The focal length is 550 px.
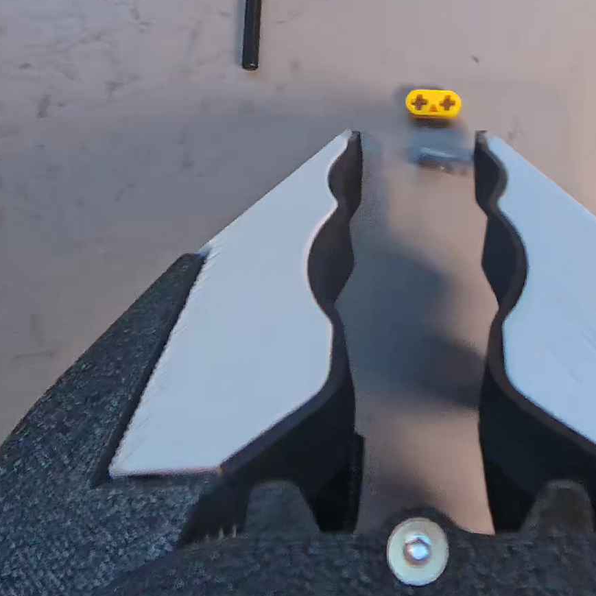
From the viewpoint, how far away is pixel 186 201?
0.533ft

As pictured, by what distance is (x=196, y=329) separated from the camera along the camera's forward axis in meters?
0.09

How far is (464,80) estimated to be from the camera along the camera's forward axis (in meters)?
0.15

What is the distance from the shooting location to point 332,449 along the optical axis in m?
0.08

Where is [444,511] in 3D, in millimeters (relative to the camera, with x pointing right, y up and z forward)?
(40, -54, 151)

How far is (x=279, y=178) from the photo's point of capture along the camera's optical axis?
0.16 m

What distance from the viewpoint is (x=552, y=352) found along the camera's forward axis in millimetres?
73

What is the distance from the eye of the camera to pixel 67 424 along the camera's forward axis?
0.258 ft

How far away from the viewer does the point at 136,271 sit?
0.17 m

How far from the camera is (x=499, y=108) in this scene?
0.15m

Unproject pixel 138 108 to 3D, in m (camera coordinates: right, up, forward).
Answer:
(-0.044, 0.056, 0.165)

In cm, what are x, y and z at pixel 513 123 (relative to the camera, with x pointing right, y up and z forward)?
(6.2, 5.1, 14.5)
